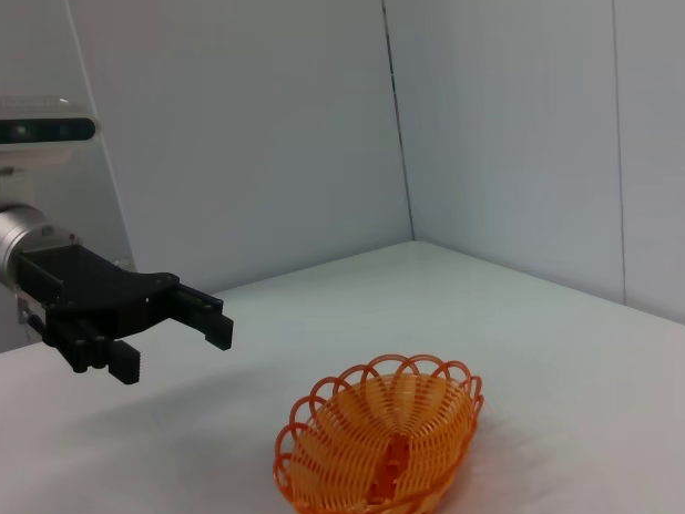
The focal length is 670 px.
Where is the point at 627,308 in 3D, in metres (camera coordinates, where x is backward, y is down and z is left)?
(-0.648, 0.050, -0.275)

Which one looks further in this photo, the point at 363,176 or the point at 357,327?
the point at 363,176

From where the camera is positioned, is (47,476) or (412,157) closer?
(47,476)

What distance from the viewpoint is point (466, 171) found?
0.860m

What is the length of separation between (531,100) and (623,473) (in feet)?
1.380

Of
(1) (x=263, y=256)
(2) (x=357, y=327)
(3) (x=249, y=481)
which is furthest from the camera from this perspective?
(1) (x=263, y=256)

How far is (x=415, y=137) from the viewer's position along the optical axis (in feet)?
3.154

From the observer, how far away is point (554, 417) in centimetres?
48.3

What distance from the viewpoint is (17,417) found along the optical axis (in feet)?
2.071

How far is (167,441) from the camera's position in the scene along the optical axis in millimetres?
540

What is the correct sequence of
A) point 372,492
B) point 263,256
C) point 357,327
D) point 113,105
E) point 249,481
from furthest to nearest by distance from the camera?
point 263,256 > point 113,105 > point 357,327 > point 249,481 > point 372,492

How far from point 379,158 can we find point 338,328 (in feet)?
1.188

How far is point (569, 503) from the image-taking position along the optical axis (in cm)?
39.1

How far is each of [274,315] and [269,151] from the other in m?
0.253

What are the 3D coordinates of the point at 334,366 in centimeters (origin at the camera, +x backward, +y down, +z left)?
(-62.7, 10.2, 0.8)

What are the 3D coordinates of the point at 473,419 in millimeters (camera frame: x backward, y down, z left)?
(-446, 108, -87)

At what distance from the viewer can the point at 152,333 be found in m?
0.796

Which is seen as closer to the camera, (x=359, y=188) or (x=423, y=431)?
(x=423, y=431)

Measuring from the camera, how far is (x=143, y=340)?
780 mm

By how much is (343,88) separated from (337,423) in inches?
23.70

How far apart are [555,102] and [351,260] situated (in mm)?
396

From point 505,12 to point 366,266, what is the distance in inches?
14.94

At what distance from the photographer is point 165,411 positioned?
59.2 cm
